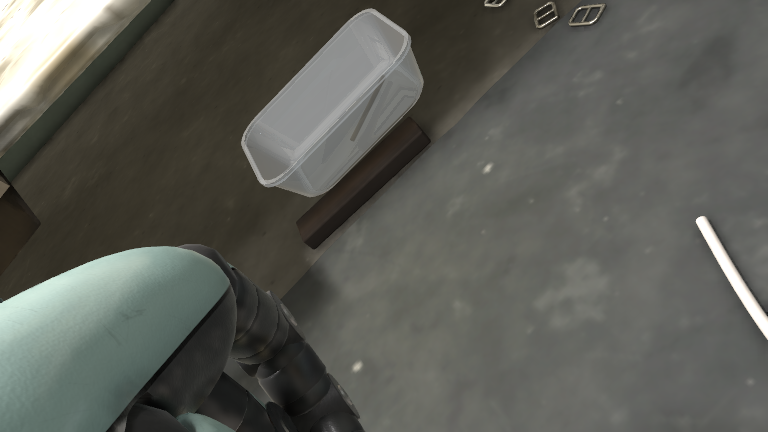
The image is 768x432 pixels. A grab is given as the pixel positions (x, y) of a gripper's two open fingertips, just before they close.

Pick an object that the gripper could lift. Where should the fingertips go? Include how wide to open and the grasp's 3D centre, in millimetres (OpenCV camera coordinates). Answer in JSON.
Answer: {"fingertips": [[384, 133], [402, 185]], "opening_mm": 75, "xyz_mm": [7, -44, 568]}

